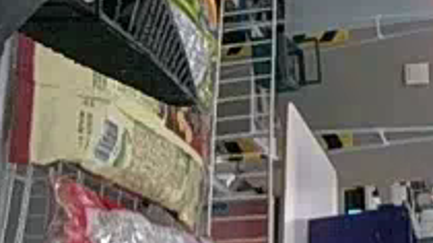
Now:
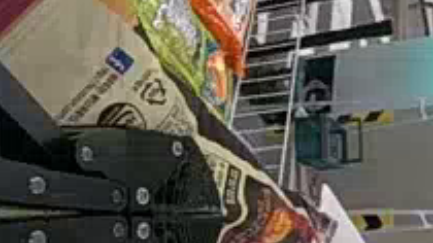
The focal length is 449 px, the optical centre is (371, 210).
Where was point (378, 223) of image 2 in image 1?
[338, 143]
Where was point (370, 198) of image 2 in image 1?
[331, 120]
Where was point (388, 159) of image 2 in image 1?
[345, 80]
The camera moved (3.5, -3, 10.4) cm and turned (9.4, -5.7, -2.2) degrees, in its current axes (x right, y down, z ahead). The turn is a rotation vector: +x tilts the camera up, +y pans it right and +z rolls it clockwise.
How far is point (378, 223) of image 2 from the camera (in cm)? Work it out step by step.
Same point in image 1: (338, 143)
Lens distortion: small
Corrected for the turn = (338, 143) rotated by (-9.4, 5.7, 2.2) degrees = (384, 217)
Shift in x = 384 - 378 = 6 px, too small to triangulate
Depth ~ 223.9 cm
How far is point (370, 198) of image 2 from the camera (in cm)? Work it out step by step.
Same point in image 1: (331, 120)
Lens distortion: small
Corrected for the turn = (331, 120) rotated by (-9.4, 5.7, 2.2) degrees = (378, 194)
Shift in x = 378 - 370 = 8 px, too small to triangulate
Depth ~ 240.9 cm
